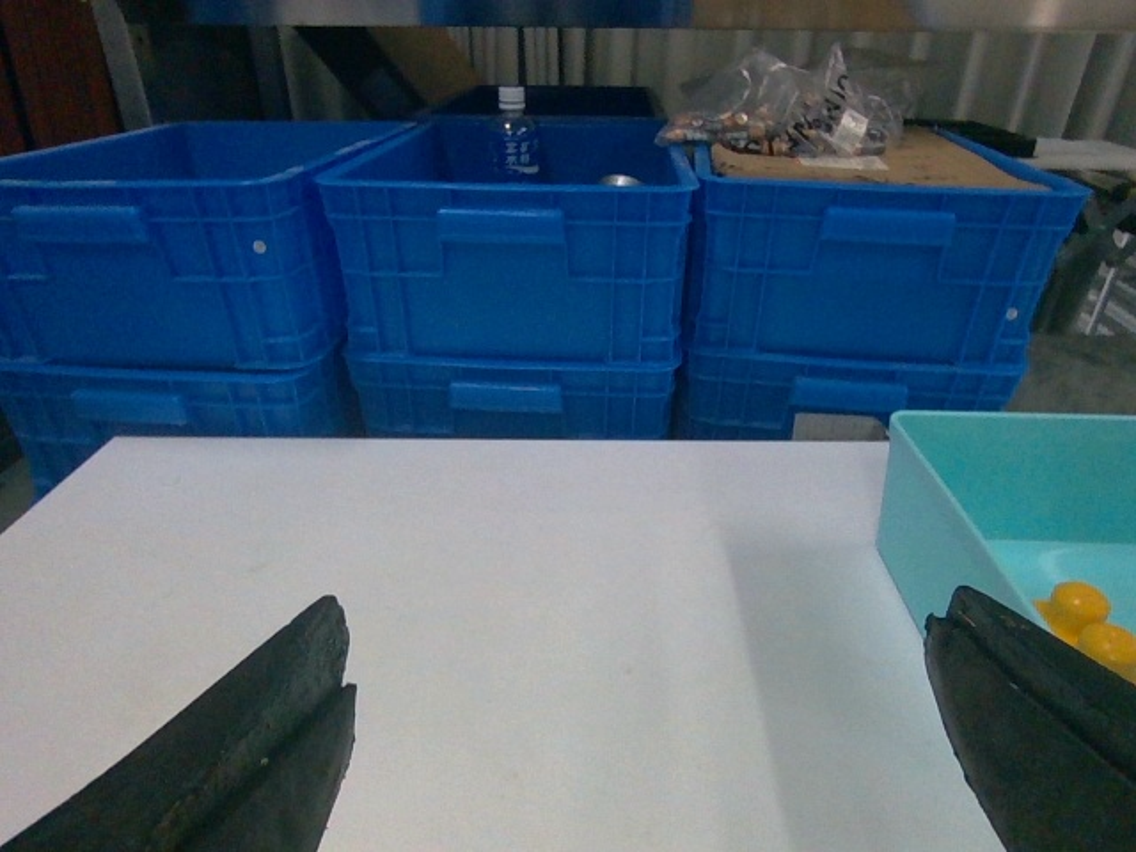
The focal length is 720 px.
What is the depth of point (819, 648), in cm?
42.3
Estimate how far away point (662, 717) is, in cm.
38.0
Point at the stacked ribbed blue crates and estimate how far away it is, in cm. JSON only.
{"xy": [506, 267], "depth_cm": 60.8}
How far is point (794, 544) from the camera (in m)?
0.508
